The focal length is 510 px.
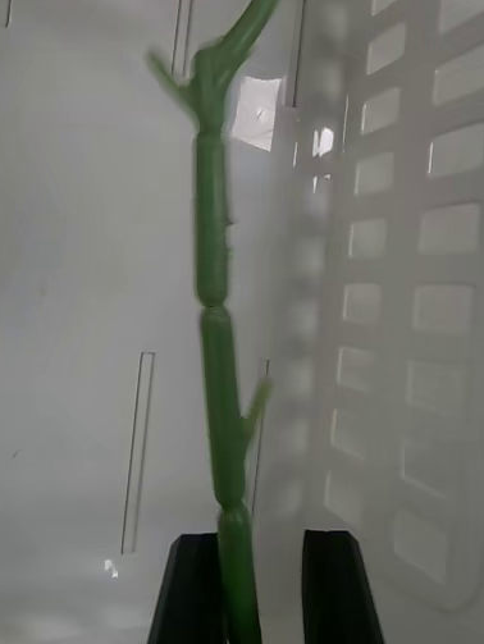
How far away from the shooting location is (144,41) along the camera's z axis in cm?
17.5

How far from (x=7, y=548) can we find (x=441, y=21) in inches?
9.13

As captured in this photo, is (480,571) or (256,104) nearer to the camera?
(480,571)

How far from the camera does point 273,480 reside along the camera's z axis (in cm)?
21.0

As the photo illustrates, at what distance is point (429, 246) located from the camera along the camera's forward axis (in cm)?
16.3

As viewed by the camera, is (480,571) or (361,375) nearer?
(480,571)

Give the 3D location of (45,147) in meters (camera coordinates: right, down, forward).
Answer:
(-0.066, -0.059, 0.167)

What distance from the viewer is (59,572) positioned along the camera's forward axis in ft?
0.60

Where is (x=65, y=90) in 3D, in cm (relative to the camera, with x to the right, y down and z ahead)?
(-6.0, -7.9, 16.8)

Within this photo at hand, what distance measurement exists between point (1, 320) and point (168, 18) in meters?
0.12

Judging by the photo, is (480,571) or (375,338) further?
(375,338)

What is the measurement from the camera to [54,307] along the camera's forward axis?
0.17 meters

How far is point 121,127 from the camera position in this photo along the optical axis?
0.574 feet

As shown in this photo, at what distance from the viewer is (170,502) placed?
0.20m

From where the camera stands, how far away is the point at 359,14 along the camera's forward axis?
0.665 ft

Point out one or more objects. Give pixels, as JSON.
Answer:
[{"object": "rose stem", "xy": [217, 309]}]

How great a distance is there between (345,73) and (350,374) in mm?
126

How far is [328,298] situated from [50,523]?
0.438 feet
